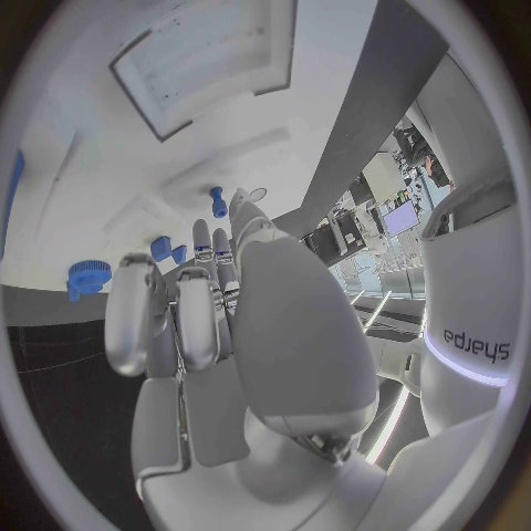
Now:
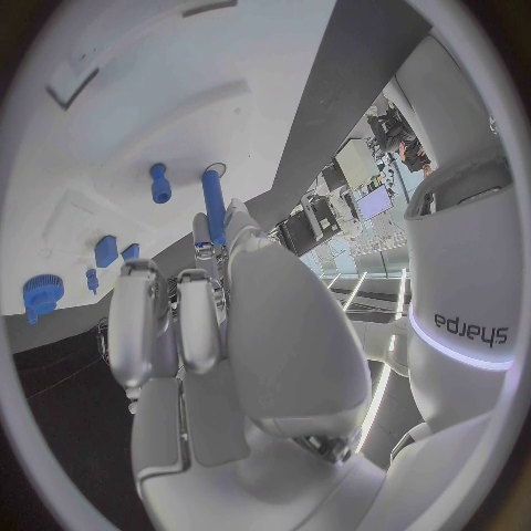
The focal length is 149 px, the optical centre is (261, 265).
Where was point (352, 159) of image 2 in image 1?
[379, 173]
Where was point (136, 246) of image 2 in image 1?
[184, 247]
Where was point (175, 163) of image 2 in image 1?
[229, 187]
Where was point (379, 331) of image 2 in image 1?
[397, 349]
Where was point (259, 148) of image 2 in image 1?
[293, 176]
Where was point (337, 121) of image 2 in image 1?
[360, 149]
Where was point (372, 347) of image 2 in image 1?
[388, 365]
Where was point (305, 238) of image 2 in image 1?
[330, 252]
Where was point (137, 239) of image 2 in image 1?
[186, 242]
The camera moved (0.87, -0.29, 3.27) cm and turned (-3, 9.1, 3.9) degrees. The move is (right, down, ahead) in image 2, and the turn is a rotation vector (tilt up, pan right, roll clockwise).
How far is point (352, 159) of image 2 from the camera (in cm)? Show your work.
Match in image 1: (379, 173)
Lens distortion: too large to triangulate
Depth ≈ 181.3 cm
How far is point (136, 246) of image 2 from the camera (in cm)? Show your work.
Match in image 1: (184, 247)
Lens distortion: too large to triangulate
Depth ≈ 13.6 cm
